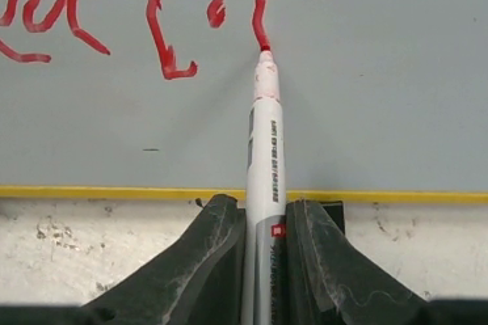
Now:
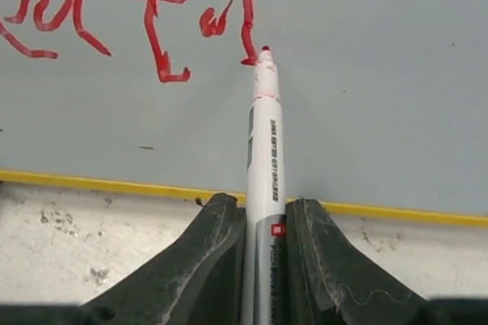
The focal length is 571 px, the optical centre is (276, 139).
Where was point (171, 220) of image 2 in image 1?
[177, 225]
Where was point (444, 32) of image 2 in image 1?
[465, 8]
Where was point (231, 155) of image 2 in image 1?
[238, 151]
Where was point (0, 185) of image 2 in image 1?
out of view
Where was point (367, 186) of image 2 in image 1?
[384, 174]
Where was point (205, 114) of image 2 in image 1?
[213, 111]
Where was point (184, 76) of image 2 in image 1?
[190, 71]
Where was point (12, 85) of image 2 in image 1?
[0, 94]
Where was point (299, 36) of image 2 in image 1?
[314, 21]
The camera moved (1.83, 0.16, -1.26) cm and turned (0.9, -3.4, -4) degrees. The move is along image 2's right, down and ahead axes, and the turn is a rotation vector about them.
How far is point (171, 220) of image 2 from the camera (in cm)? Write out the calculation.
In image 1: (177, 225)
Lens distortion: small
With the camera's turn undone = (177, 225) rotated by (-0.9, 3.4, 4) degrees = (205, 227)
Parallax in x = 205 - 171 = 34 px
Pixels from centre = 205 - 276 = -71 px
Depth = (focal length * move right - pixels from centre * move ahead) / parallax = (571 * 1.83 - (-71) * (-1.26)) / 34 = (1044.93 - 89.46) / 34 = 955.47 / 34 = 28.1 cm
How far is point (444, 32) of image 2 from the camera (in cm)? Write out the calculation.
In image 1: (465, 8)
Lens distortion: small
With the camera's turn undone = (465, 8) rotated by (-0.9, 3.4, 4) degrees = (511, 30)
Parallax in x = 511 - 444 = 67 px
Pixels from centre = 511 - 276 = 235 px
Depth = (focal length * move right - pixels from centre * move ahead) / parallax = (571 * 1.83 - 235 * (-1.26)) / 67 = (1044.93 - (-296.1)) / 67 = 1341.03 / 67 = 20.0 cm
